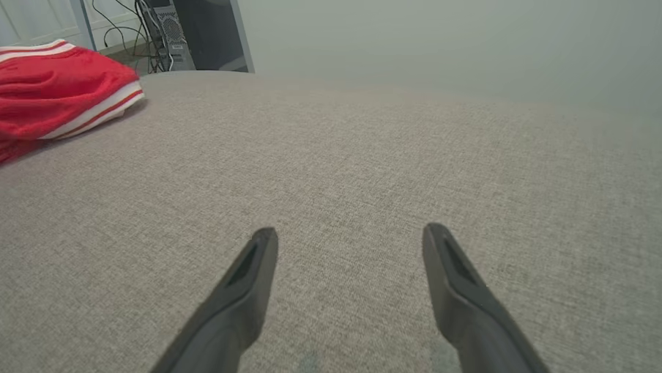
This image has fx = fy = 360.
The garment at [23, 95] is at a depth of 0.316 meters.
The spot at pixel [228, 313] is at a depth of 0.075 meters.
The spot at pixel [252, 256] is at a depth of 0.093 meters.
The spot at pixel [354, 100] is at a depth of 0.338 meters.
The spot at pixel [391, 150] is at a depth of 0.240 meters.
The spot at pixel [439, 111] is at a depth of 0.299 meters.
